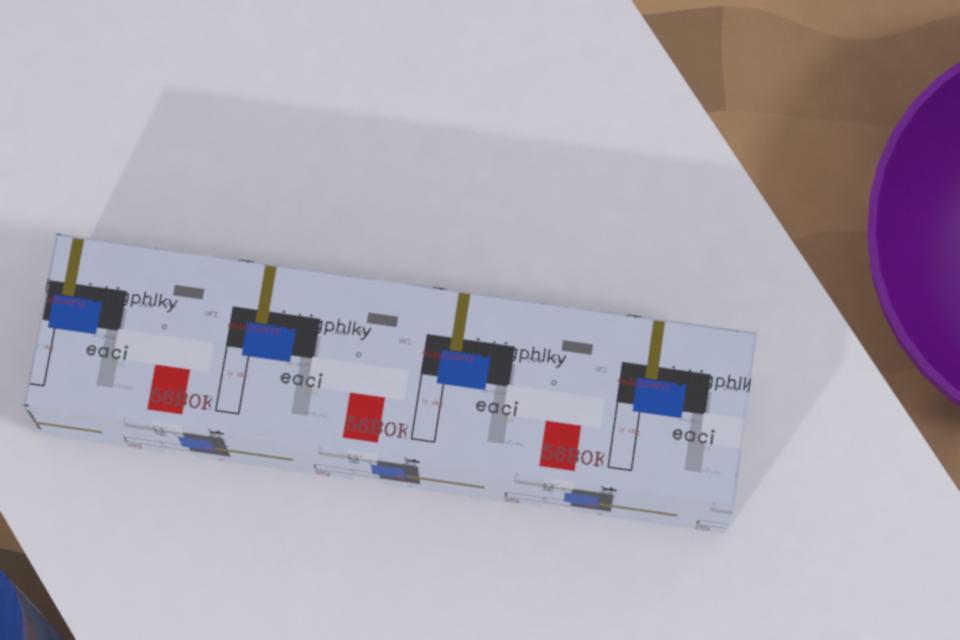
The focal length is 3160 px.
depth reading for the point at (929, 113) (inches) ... 45.1
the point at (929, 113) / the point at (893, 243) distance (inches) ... 1.9
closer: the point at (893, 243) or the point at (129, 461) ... point at (129, 461)
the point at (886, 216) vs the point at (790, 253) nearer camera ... point at (790, 253)
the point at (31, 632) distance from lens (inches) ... 41.2
